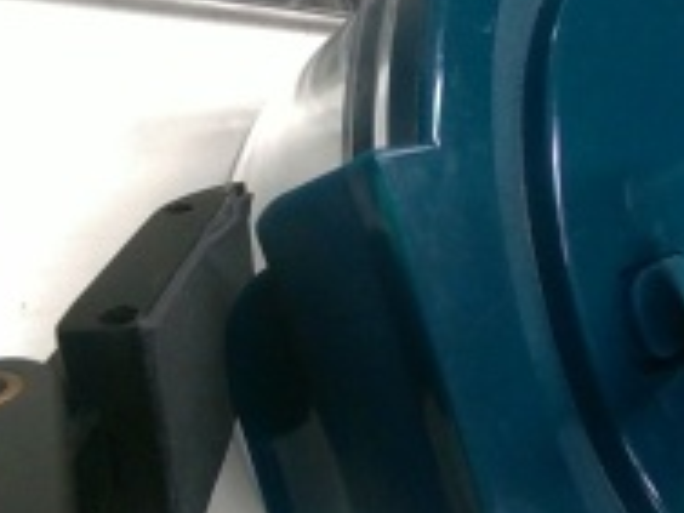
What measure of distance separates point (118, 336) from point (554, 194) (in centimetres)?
4.8

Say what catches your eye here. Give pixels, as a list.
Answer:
- lid [602,191]

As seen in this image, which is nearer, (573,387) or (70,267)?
(573,387)

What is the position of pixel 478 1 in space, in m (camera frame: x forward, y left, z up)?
(0.086, -0.015, 0.028)

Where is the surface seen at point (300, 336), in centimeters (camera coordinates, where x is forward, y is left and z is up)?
(8.1, 0.4, -0.8)

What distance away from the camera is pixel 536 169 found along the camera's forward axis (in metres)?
0.089

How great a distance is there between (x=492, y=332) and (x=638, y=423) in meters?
0.026

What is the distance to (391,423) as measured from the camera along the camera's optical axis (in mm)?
73

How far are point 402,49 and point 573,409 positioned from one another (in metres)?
0.043

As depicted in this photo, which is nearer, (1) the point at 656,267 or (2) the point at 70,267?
(1) the point at 656,267

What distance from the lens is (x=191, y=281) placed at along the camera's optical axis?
0.280ft

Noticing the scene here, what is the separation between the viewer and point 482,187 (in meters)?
0.080

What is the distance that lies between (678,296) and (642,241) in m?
0.010

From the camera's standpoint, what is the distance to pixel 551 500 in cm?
7.7

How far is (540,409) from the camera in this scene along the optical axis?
0.262 ft

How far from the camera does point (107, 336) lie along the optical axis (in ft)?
0.244

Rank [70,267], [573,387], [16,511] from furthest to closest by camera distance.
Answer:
[70,267] → [573,387] → [16,511]

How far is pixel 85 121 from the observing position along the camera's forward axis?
0.153m
